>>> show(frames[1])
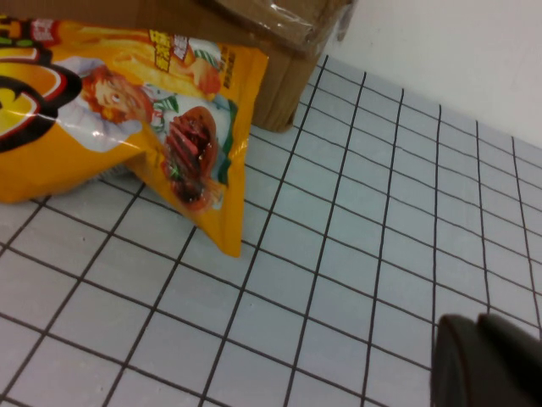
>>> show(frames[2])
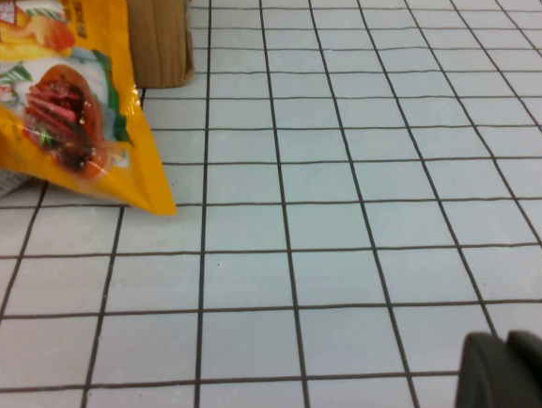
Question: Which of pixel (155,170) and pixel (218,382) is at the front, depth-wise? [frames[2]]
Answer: pixel (218,382)

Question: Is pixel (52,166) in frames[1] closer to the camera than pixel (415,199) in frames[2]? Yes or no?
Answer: yes

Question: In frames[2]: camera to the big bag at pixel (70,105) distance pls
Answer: 30.4 cm

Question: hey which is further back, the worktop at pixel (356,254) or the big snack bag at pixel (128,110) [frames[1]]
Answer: the worktop

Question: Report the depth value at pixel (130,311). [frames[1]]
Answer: 31.4 cm

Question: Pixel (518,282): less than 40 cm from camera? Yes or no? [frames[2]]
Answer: yes

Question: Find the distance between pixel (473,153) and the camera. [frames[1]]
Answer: 55.9 cm

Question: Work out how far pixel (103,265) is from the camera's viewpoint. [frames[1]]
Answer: 32.7 cm

